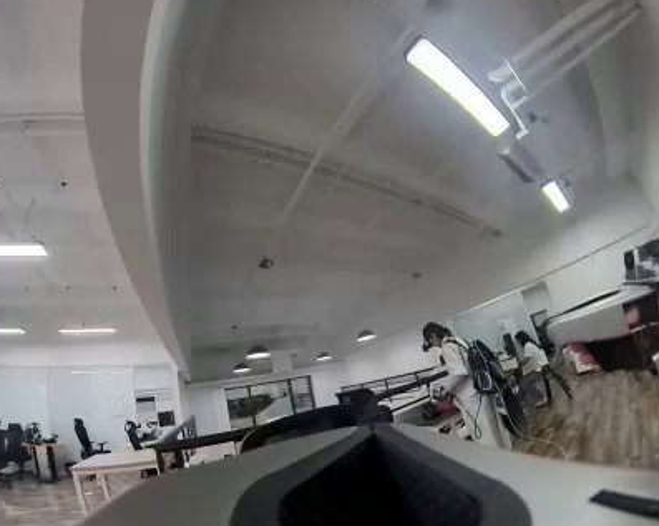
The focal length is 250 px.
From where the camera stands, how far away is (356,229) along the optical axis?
3894 millimetres

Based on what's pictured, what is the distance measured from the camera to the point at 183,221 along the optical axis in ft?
9.453

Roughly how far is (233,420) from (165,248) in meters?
5.200

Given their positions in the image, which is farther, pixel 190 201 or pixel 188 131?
pixel 190 201

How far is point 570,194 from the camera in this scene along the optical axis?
315.8 centimetres

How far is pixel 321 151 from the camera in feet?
6.648

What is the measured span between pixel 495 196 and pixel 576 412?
132.25 inches

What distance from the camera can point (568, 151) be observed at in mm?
1859

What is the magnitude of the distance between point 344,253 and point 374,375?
3.175 m

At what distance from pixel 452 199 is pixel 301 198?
219.3cm

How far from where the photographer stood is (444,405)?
5.912ft

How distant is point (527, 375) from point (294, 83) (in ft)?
14.893

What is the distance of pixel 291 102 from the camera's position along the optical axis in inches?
76.73

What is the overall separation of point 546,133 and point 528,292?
188.76 inches

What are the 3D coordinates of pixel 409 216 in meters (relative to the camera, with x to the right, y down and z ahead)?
(1.240, -0.759, 3.845)

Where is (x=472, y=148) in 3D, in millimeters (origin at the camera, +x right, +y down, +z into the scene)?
(1658, -1438, 2658)

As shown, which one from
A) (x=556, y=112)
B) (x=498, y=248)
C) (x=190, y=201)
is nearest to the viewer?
(x=556, y=112)

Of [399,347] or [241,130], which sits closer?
[241,130]

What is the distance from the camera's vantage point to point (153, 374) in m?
4.898

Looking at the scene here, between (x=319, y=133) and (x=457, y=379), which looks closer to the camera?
(x=457, y=379)

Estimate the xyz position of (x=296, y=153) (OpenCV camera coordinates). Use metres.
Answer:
(-0.322, -1.038, 2.339)

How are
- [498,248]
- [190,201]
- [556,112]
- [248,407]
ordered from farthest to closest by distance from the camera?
[248,407], [498,248], [190,201], [556,112]

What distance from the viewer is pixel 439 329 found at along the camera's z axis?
188.5 cm
